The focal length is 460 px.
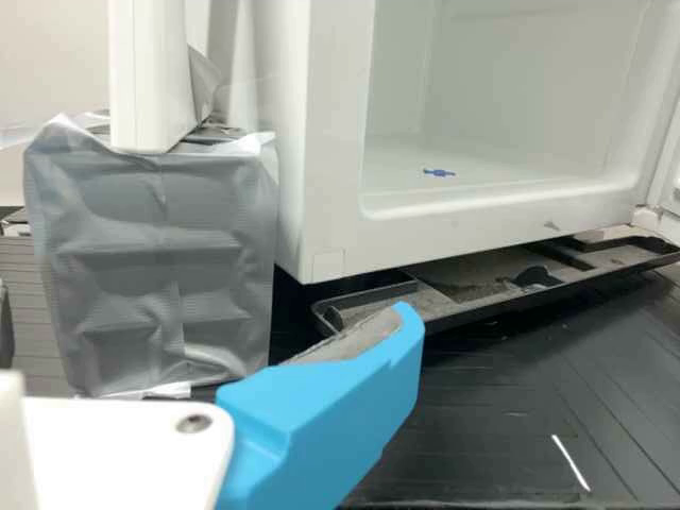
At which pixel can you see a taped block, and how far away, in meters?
(153, 267), 0.198 meters

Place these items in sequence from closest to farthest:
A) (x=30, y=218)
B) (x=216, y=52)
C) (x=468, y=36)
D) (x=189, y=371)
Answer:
1. (x=30, y=218)
2. (x=189, y=371)
3. (x=216, y=52)
4. (x=468, y=36)

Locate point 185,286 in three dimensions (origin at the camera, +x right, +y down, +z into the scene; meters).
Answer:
(-0.070, 0.014, 0.205)

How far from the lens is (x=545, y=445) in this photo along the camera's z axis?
0.20 metres

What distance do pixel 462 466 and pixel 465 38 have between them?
44.7 cm

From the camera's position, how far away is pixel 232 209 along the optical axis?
198mm

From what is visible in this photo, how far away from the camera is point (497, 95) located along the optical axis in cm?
47.1

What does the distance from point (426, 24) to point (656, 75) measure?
25.8 cm

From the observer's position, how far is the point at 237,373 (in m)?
0.23

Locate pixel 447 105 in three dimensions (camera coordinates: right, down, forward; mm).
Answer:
(117, -170, 528)

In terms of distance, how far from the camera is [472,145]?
1.655ft

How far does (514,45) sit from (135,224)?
405mm

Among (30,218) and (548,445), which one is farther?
(548,445)

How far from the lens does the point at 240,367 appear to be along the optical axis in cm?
22.7

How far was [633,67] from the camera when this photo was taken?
1.190ft

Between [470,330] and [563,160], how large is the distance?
223 mm

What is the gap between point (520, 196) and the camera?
31.1 centimetres

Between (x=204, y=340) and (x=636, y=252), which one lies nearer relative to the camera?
(x=204, y=340)
